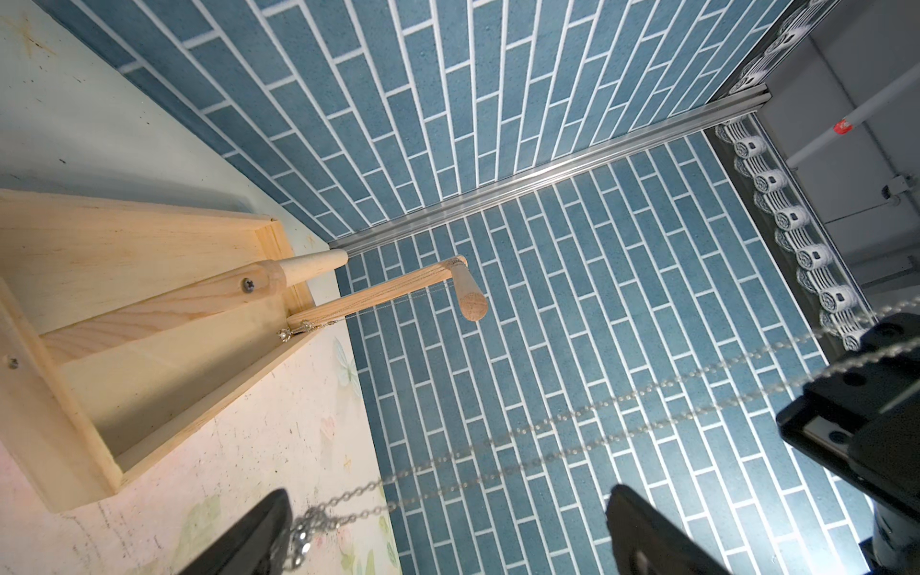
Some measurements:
Give the along-axis distance from the fingertip plane to the jewelry display stand located at column 149, row 259.
(1) 9.0cm
(2) 18.7cm
(3) 4.3cm

(2) 18.7cm

Say whether the arm needs to shift left or right to align with the jewelry display stand located at column 149, row 259.
(1) left
(2) right

(1) left

What is the separation between the fingertips and the post located at column 398, row 289?
(1) 32.1cm
(2) 278.5cm
(3) 135.5cm
(4) 65.9cm

(1) 32.1cm

